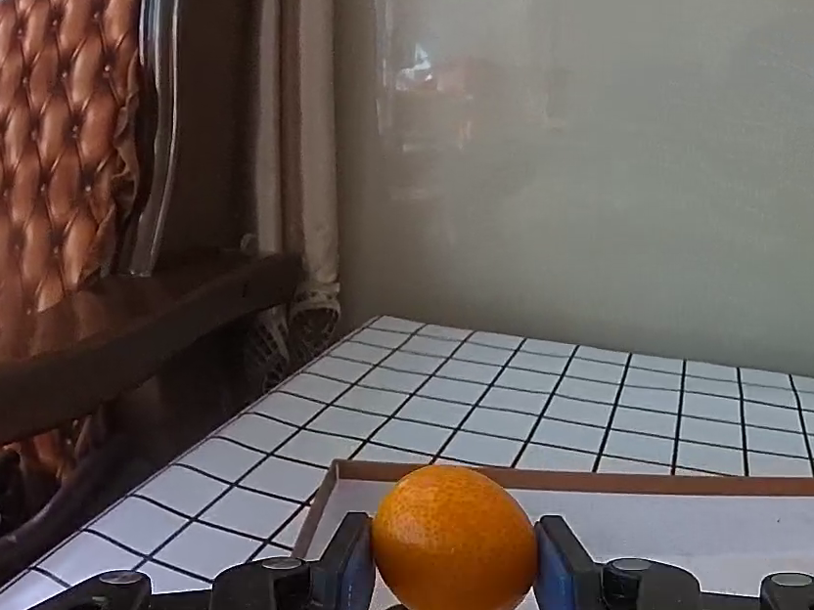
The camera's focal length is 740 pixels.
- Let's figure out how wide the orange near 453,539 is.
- 3.4 cm.
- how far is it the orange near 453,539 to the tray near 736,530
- 25.1 cm.
